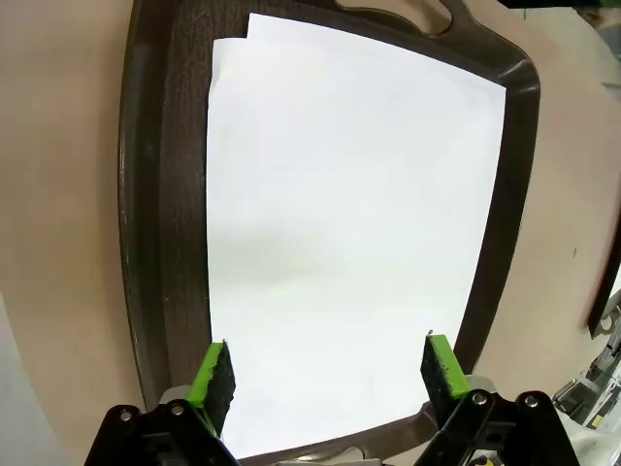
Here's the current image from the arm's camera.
Prompt: Distance of the white sheets at x=349, y=223 relative to pixel x=202, y=333?
Response: 0.115 metres

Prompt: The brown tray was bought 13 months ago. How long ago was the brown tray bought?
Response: The brown tray was bought 13 months ago.

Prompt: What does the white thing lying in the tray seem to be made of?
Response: Paper

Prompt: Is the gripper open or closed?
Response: The gripper is open, with a wide gap between its fingers.

Prompt: From this vantage point, how far off is the white sheets at x=349, y=223?
Response: 0.220 metres

Prompt: What distance separates pixel x=202, y=333 from the camera?
Response: 0.203 metres

Prompt: I need to know which of pixel x=308, y=235 and pixel x=149, y=149 is farther from the camera.
Response: pixel x=308, y=235

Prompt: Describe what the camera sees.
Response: A dark brown tray with raised edges and a cut-out handle sits on a tan surface, with white paper lying in it. Two black gripper fingers with green strips reach in from the bottom of the view. Some cluttered items are partly visible along the right side.

